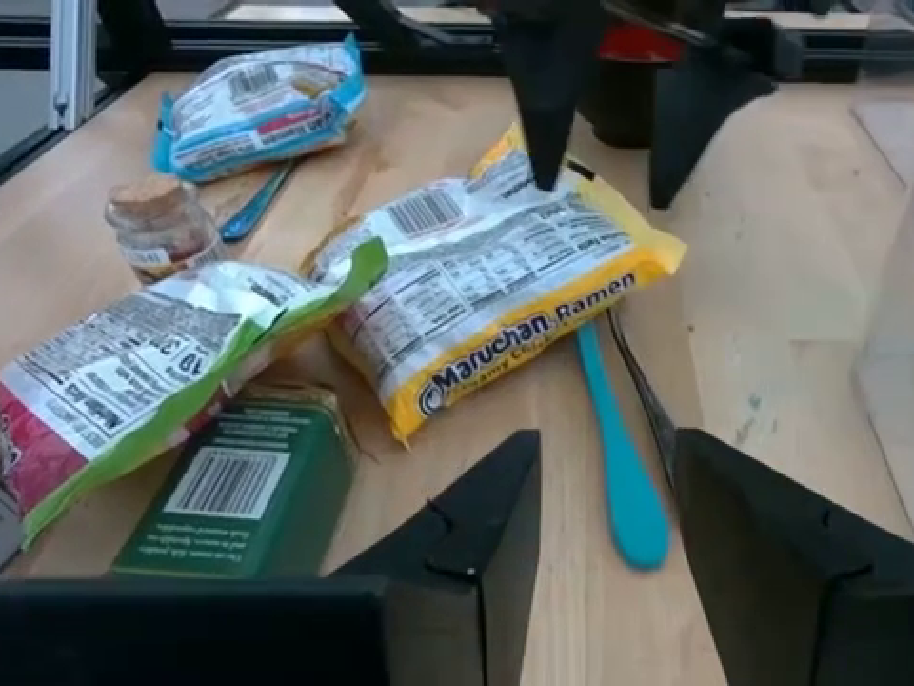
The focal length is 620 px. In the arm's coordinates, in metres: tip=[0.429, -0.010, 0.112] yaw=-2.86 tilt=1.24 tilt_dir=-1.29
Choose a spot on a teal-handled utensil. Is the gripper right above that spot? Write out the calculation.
Teal-handled utensil: at (617, 458)
Spot straight below the gripper: below the picture
Gap right in the picture ~ 0.016 m
Gap up in the picture ~ 0.078 m
Picture right, in the arm's axes = (cos(yaw), sin(yaw)) = (cos(-2.86), sin(-2.86)) = (-0.961, -0.278)
Picture up, in the arm's axes = (-sin(yaw), cos(yaw)) = (0.278, -0.961)
Move = gap right * picture right + gap up * picture up = 0.016 * (-0.961, -0.278) + 0.078 * (0.278, -0.961) = (0.006, -0.079) m
Goal = tip + move = (0.429, -0.010) + (0.006, -0.079) = (0.435, -0.089) m
Length of the move = sqrt(0.006**2 + (-0.079)**2) = 0.079 m
Lined up (within 0.02 m)? 0.079 >= 0.02, so no
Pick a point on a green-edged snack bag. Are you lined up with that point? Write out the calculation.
Green-edged snack bag: at (164, 363)
Spot straight below the gripper: below the picture
Gap right in the picture ~ -0.123 m
Gap up in the picture ~ 0.064 m
Picture right, in the arm's axes = (cos(yaw), sin(yaw)) = (cos(-2.86), sin(-2.86)) = (-0.961, -0.278)
Picture up, in the arm's axes = (-sin(yaw), cos(yaw)) = (0.278, -0.961)
Move = gap right * picture right + gap up * picture up = -0.123 * (-0.961, -0.278) + 0.064 * (0.278, -0.961) = (0.136, -0.027) m
Goal = tip + move = (0.429, -0.010) + (0.136, -0.027) = (0.565, -0.037) m
Length of the move = sqrt(0.136**2 + (-0.027)**2) = 0.139 m
Lined up (within 0.02 m)? 0.139 >= 0.02, so no
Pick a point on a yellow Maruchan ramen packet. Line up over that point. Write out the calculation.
Yellow Maruchan ramen packet: at (507, 286)
Spot straight below the gripper: below the picture
Gap right in the picture ~ -0.026 m
Gap up in the picture ~ 0.130 m
Picture right, in the arm's axes = (cos(yaw), sin(yaw)) = (cos(-2.86), sin(-2.86)) = (-0.961, -0.278)
Picture up, in the arm's axes = (-sin(yaw), cos(yaw)) = (0.278, -0.961)
Move = gap right * picture right + gap up * picture up = -0.026 * (-0.961, -0.278) + 0.130 * (0.278, -0.961) = (0.061, -0.118) m
Goal = tip + move = (0.429, -0.010) + (0.061, -0.118) = (0.490, -0.128) m
Length of the move = sqrt(0.061**2 + (-0.118)**2) = 0.133 m
Already lined up (within 0.02 m)? 0.133 >= 0.02, so no
